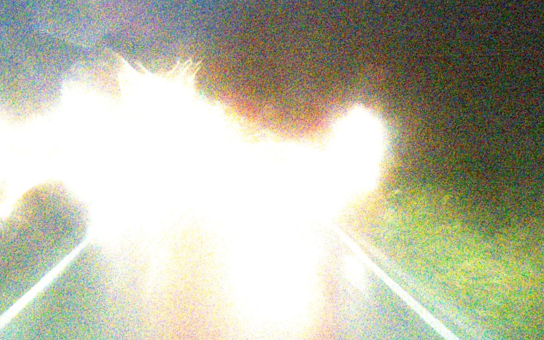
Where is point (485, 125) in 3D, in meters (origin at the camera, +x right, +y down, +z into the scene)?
(7.47, -1.48, 29.07)

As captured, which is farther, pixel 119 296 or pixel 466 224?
pixel 466 224

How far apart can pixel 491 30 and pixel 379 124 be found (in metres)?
6.30

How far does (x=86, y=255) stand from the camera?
41.9 ft

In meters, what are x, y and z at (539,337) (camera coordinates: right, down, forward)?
(2.18, 1.30, 6.84)

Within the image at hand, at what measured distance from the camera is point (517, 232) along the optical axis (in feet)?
40.5

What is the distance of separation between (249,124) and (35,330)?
9.61 metres

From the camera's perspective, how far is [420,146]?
32.5m

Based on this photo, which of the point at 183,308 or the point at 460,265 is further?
the point at 460,265

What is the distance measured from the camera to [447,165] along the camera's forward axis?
2709cm

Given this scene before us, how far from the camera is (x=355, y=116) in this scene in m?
33.1

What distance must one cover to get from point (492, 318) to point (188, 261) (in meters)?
9.14

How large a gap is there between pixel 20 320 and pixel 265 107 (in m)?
9.37

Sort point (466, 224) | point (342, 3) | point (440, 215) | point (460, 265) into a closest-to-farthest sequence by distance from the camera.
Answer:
point (460, 265) → point (466, 224) → point (440, 215) → point (342, 3)

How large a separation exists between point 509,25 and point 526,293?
16693mm

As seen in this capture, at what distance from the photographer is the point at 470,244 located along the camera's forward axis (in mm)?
12541

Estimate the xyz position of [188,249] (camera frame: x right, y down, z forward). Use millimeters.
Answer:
(-1664, 1517, 16192)

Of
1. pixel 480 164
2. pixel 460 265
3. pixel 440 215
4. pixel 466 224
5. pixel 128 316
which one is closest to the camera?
pixel 128 316

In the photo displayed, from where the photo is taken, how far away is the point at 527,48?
24.3m

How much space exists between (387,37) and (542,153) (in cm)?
1576

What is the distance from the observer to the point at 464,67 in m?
33.0

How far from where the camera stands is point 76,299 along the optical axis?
28.7 feet
